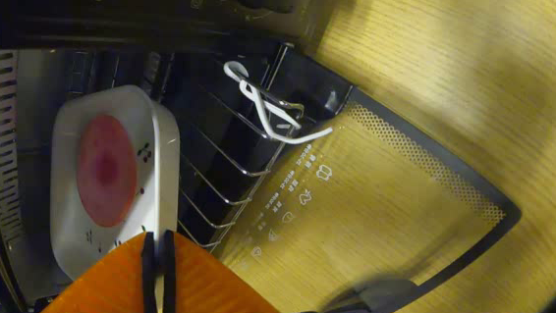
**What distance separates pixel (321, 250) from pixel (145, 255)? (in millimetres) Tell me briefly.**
Approximately 128 mm.

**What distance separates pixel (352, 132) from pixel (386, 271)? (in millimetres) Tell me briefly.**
Approximately 103 mm.

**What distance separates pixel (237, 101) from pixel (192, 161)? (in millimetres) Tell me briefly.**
Approximately 66 mm.

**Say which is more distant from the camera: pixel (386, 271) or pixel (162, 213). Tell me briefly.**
That would be pixel (386, 271).

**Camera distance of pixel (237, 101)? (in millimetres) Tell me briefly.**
174 mm or so.

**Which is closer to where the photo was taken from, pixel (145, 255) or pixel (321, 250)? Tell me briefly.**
Pixel (145, 255), by the look of it.

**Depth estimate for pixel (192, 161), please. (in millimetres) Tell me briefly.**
Maybe 212 mm.

